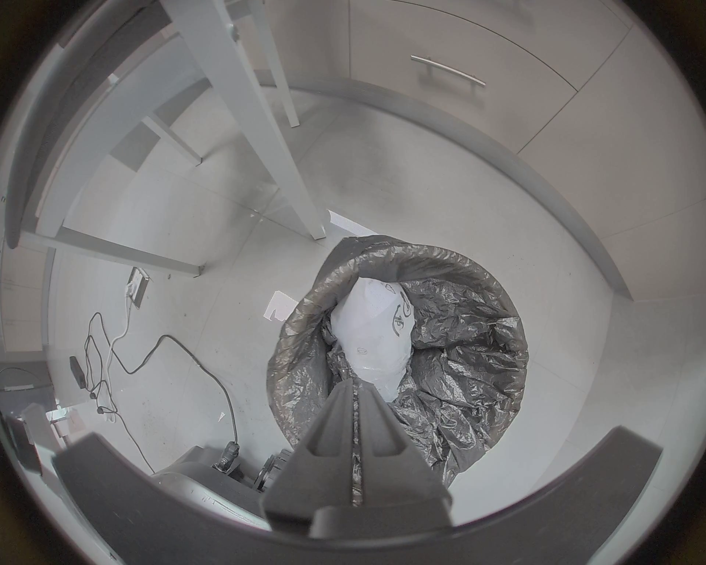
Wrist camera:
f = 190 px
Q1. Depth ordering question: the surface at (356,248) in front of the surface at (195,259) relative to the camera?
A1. Yep.

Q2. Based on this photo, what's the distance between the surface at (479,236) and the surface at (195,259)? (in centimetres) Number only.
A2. 71.1

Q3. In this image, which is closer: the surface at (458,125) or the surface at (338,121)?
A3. surface at (458,125)

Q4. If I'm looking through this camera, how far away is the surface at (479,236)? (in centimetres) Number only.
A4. 40.1

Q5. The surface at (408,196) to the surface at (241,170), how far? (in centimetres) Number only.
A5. 44.7

